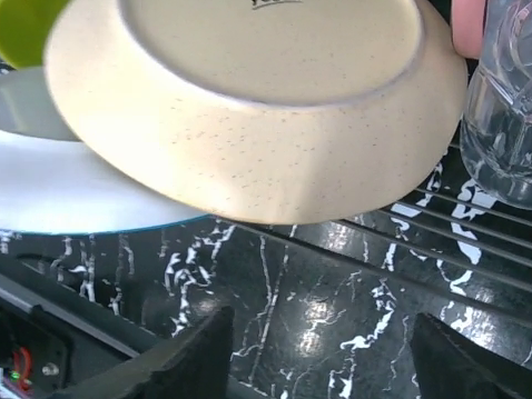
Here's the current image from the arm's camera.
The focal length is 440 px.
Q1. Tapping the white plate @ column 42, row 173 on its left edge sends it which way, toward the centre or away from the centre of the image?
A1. Toward the centre

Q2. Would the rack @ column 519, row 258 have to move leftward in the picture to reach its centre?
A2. Yes

